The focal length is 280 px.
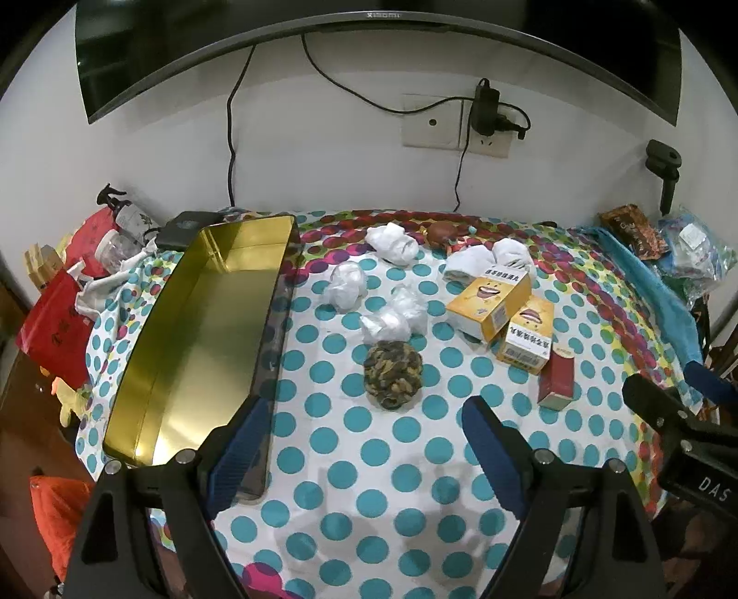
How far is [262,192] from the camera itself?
0.441 metres

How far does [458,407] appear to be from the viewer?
23.6 cm

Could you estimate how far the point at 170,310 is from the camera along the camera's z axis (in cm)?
28.8

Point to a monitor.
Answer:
[369,27]

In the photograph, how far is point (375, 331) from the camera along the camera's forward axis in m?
0.252

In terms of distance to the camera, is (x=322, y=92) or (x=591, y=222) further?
(x=591, y=222)

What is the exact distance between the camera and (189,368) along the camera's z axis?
0.863ft

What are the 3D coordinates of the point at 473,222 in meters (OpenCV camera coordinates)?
(0.182, -0.159, 0.427)

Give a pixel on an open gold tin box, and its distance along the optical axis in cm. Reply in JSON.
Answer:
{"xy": [202, 322], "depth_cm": 30.4}

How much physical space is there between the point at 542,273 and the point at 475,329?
0.194 meters

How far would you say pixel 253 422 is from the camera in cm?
9.3

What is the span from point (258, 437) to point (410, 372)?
0.139m

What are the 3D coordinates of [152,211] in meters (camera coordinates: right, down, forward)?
(-0.456, -0.230, 0.453)

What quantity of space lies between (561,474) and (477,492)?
16.4 cm

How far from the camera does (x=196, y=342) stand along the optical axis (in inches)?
11.23

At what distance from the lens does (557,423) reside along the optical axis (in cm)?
21.2

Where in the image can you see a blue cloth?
(654, 295)

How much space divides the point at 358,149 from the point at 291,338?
0.984ft

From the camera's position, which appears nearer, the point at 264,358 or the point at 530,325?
the point at 264,358

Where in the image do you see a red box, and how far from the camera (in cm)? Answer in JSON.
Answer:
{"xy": [558, 376], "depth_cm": 21.5}

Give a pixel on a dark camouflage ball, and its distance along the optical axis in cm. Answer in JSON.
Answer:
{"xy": [392, 372], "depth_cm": 21.0}

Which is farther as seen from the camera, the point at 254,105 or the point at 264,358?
the point at 254,105
